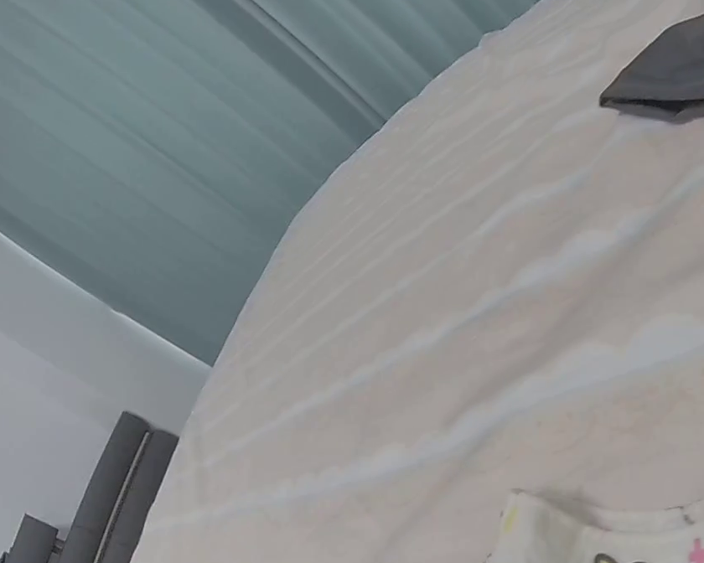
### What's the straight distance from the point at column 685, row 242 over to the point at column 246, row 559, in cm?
The point at column 246, row 559 lies at a distance from the point at column 685, row 242 of about 32.2 cm.

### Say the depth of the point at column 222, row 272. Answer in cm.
In this image, the depth of the point at column 222, row 272 is roughly 206.9 cm.

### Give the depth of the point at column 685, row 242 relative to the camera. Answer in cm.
From where the picture was taken, the point at column 685, row 242 is about 13.3 cm away.

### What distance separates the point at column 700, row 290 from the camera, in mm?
The distance between the lens and the point at column 700, row 290 is 114 mm.

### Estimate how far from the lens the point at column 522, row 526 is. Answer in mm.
From where the picture was taken, the point at column 522, row 526 is about 103 mm away.

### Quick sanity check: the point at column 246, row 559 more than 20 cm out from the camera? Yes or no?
yes

